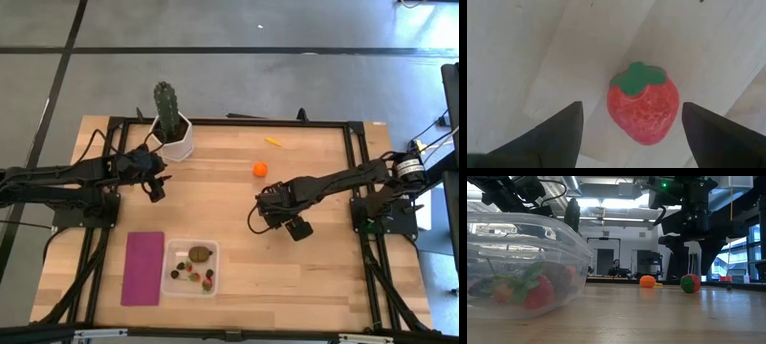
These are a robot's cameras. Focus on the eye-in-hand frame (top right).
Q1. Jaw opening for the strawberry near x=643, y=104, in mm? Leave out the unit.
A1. 44

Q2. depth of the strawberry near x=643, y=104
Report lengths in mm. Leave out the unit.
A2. 110

